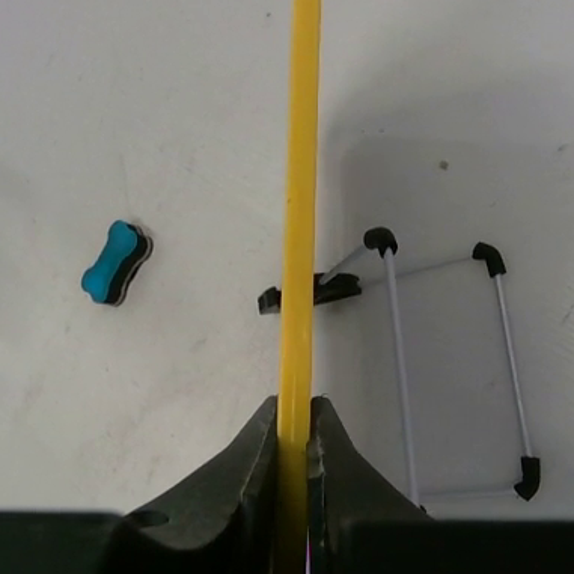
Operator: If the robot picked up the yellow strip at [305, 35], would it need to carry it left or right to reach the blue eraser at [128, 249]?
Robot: Left
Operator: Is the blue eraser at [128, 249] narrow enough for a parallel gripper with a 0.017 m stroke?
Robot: No
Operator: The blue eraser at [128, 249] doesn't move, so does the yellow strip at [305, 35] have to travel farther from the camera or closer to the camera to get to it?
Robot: Farther
